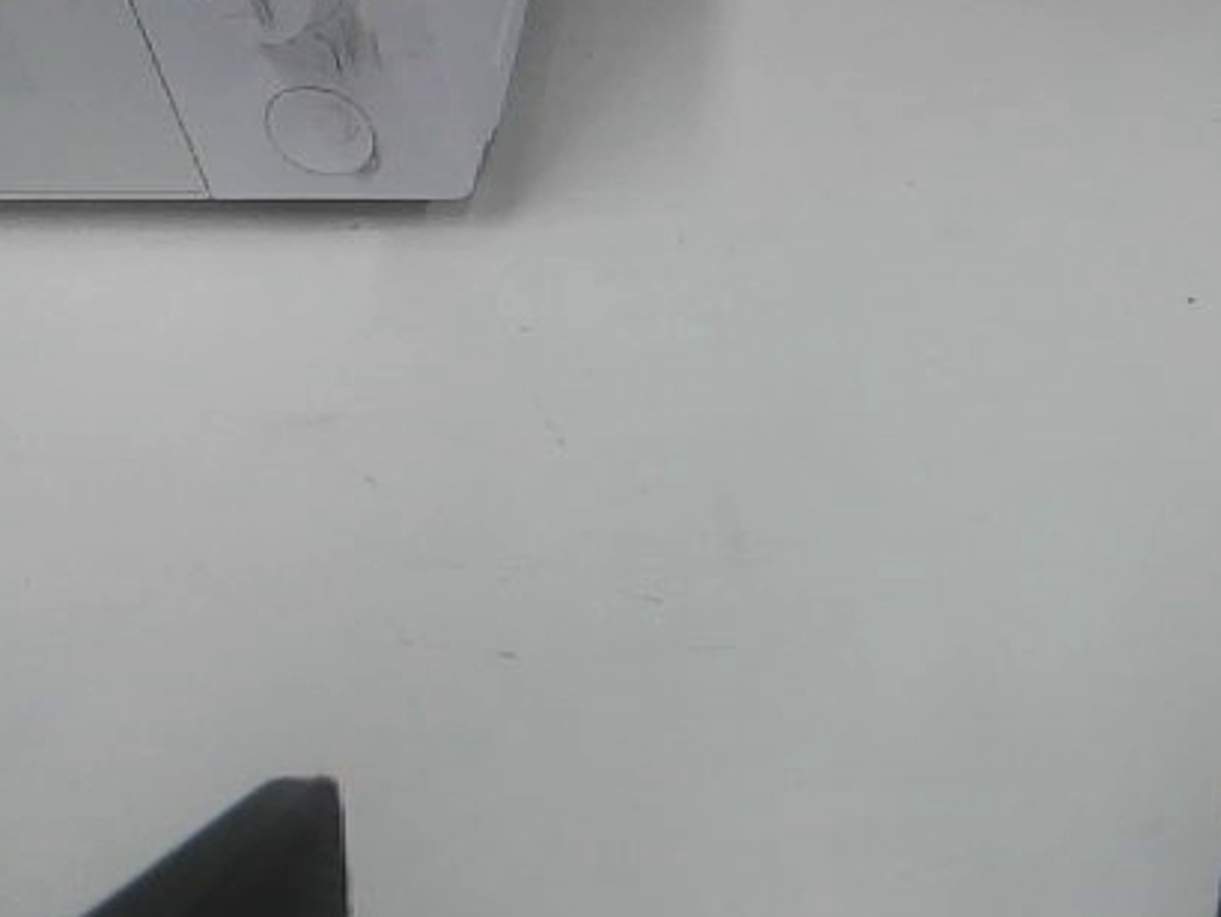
(1) How wide is the round recessed button near (323,135), for grasping purposes? No need to be exact.
Solution: Somewhere near 3 centimetres.
